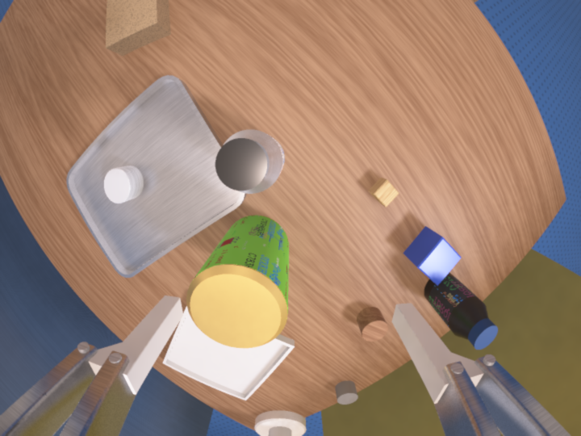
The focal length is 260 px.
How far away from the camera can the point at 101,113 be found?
0.740ft

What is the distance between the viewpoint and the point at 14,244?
361 mm

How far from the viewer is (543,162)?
23.6cm

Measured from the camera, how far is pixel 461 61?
0.688ft

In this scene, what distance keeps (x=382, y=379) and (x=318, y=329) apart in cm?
41.8

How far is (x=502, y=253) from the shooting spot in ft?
0.892

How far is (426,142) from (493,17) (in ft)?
5.662

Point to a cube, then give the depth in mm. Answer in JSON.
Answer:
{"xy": [383, 191], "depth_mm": 232}

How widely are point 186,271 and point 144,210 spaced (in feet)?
0.278

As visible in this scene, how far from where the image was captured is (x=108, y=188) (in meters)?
0.218

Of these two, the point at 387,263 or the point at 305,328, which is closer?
the point at 387,263

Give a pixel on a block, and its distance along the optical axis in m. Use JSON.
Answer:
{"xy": [432, 255], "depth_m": 0.227}

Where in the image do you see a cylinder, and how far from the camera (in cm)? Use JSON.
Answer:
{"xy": [372, 324], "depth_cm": 26.1}

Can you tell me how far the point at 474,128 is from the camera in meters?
0.230

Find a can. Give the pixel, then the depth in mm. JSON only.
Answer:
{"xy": [244, 285], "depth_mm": 143}

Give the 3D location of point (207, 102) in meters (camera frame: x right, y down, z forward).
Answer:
(-0.082, -0.114, 0.228)

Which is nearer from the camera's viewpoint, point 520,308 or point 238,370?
point 238,370

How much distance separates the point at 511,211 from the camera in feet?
0.840

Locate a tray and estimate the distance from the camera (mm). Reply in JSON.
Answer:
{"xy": [167, 171], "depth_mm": 242}

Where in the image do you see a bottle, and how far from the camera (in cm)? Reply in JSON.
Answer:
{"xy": [249, 161], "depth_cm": 13.9}

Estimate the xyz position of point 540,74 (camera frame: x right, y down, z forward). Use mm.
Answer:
(1695, -972, 946)

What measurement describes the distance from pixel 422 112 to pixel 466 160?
77 millimetres

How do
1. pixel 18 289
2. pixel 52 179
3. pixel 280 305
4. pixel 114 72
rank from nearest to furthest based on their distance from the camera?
pixel 280 305
pixel 114 72
pixel 52 179
pixel 18 289
